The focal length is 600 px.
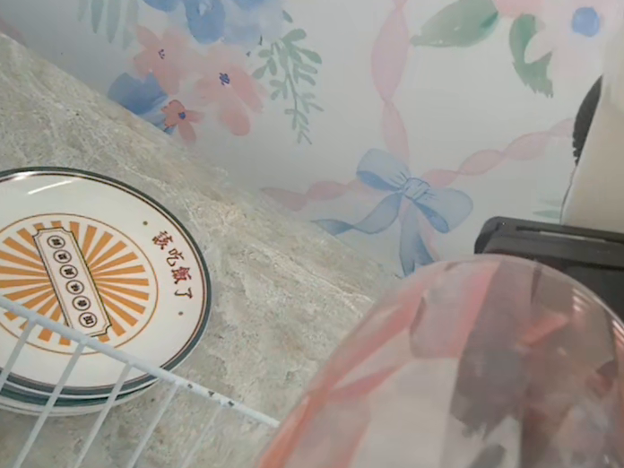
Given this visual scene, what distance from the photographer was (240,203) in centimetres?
64.2

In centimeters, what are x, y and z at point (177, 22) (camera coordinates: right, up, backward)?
(-13.2, 20.3, -64.5)

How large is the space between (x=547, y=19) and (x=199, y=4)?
1.139ft

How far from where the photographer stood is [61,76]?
0.630 meters

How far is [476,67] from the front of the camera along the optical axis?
1.956 feet

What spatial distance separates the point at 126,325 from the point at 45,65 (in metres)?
0.302

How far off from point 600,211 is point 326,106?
1.693 ft

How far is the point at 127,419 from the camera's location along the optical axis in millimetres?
449

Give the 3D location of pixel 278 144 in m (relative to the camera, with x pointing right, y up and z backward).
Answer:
(-0.033, 0.095, -0.701)

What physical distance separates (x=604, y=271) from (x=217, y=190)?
0.519m

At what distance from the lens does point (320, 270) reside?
2.096ft

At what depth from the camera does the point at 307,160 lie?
0.705 meters

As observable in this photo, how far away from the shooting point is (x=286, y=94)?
26.07 inches

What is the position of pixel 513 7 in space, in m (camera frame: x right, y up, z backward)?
(0.197, 0.206, -0.554)

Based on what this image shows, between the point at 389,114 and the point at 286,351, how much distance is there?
0.261 metres

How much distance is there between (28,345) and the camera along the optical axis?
1.360 feet

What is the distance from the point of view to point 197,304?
0.485 metres
